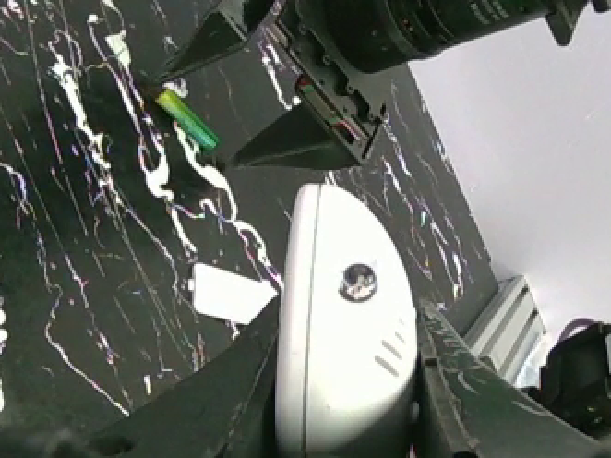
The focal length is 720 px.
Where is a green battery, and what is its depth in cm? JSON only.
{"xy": [167, 102], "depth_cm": 40.1}
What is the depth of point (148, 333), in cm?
33.8
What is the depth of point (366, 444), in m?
0.09
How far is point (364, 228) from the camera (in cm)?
10.7
